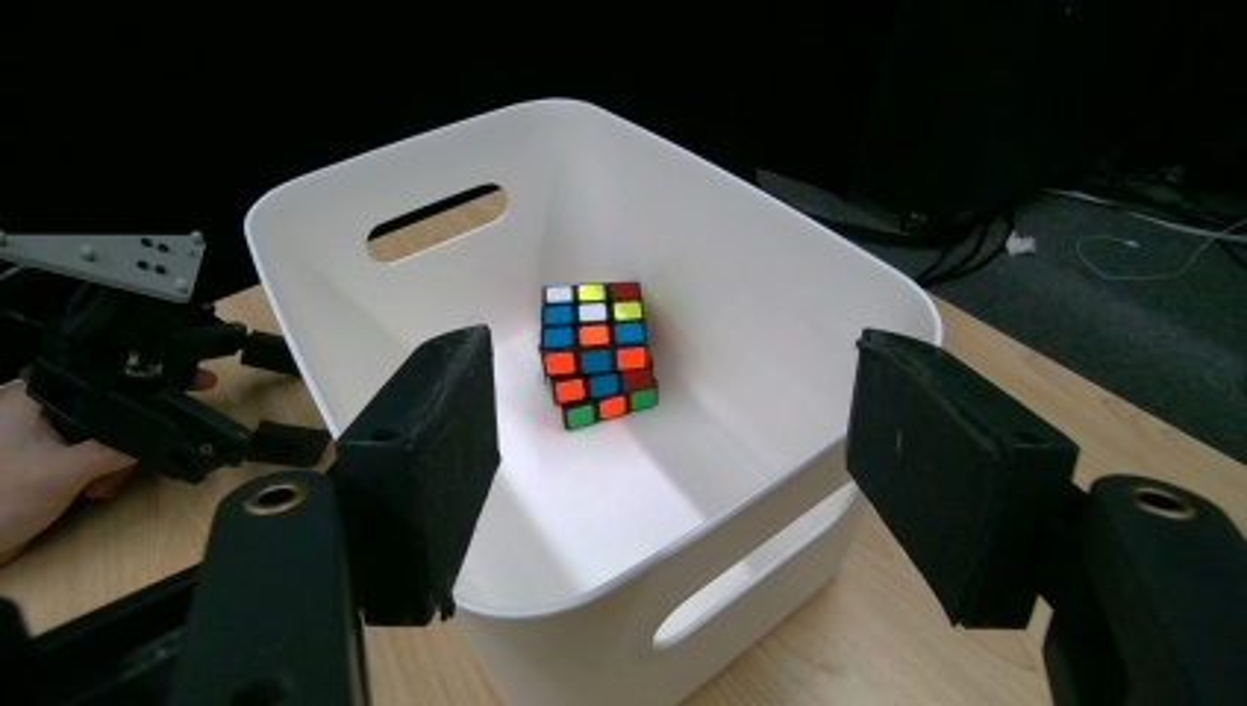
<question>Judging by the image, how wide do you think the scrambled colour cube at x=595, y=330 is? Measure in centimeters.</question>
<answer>5.6</answer>
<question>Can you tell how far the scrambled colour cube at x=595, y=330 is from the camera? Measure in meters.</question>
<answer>0.338</answer>
